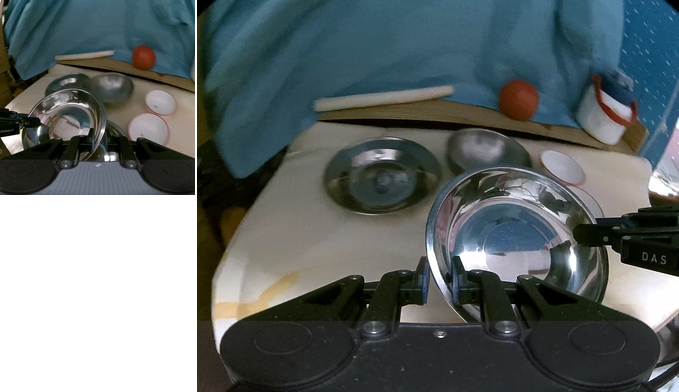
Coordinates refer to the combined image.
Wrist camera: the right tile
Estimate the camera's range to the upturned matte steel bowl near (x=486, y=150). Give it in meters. 0.319 m.
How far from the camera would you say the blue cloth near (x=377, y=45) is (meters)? 0.262 m.
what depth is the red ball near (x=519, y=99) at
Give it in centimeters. 30.8 cm.
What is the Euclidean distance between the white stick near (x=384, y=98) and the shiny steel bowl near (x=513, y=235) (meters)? 0.268 m.
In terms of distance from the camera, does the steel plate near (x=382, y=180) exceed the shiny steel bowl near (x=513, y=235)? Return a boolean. True
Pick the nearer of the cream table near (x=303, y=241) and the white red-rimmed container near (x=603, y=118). The cream table.
